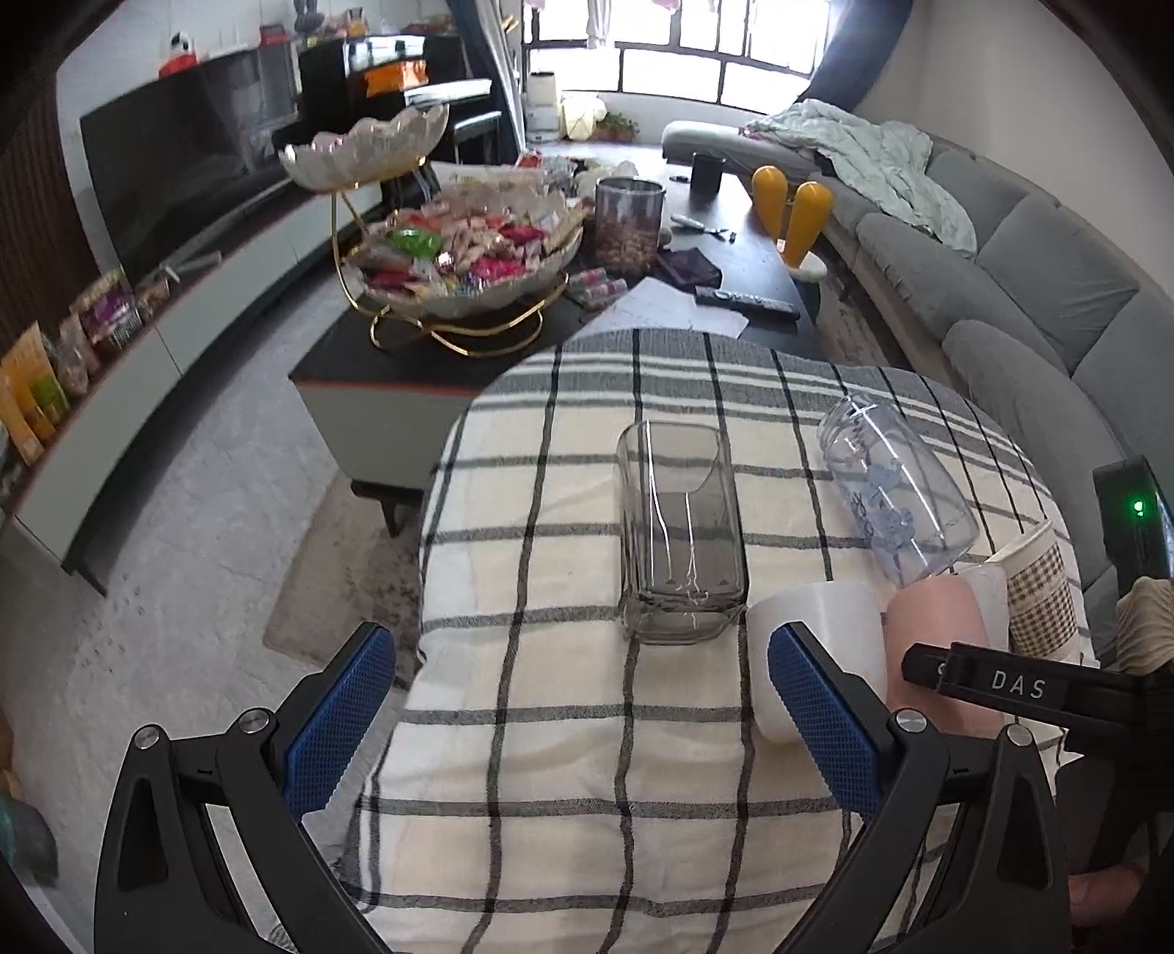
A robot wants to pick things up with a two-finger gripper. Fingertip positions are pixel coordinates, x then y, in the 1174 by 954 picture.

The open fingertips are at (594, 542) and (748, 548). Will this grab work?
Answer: Yes

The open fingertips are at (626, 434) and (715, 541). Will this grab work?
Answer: No

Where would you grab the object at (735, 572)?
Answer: [[595, 550], [738, 488]]

